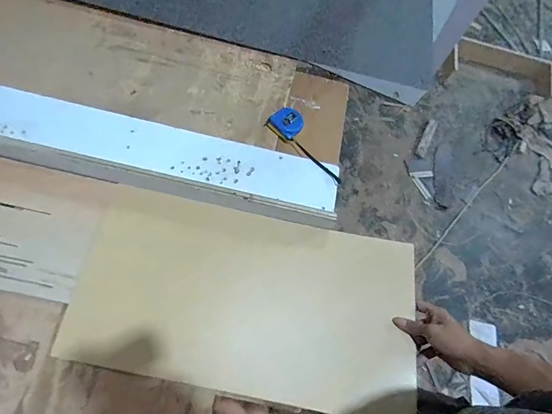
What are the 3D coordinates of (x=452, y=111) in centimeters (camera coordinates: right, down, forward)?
(101.9, -54.9, 200.8)

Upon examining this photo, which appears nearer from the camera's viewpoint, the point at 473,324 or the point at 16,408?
the point at 16,408

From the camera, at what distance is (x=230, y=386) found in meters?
0.67

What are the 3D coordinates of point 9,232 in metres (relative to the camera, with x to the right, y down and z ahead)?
(-0.463, 0.045, 0.604)

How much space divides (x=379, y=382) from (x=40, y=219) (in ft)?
2.23

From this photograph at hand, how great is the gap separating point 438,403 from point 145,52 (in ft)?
2.98

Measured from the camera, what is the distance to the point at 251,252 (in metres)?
0.73

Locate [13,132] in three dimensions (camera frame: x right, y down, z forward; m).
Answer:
(-0.500, -0.143, 0.663)

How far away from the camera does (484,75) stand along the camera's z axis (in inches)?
83.14

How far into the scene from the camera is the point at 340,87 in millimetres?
849

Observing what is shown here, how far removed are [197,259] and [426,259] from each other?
122.6cm

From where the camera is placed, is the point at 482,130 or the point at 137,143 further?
the point at 482,130

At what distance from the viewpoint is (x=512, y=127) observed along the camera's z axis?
2.05m

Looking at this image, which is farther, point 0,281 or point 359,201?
point 359,201

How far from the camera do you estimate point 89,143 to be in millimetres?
675

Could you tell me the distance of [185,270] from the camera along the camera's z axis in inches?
27.81

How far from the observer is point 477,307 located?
1.56 metres

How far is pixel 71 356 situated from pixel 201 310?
23.1 cm

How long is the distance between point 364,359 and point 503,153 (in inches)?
72.81

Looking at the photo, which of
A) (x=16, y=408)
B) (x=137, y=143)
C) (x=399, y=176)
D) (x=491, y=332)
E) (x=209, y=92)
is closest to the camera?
(x=16, y=408)

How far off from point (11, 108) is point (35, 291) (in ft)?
1.20

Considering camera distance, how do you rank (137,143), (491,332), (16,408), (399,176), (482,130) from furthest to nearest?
(482,130)
(399,176)
(491,332)
(137,143)
(16,408)

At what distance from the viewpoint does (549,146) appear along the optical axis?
201.9cm
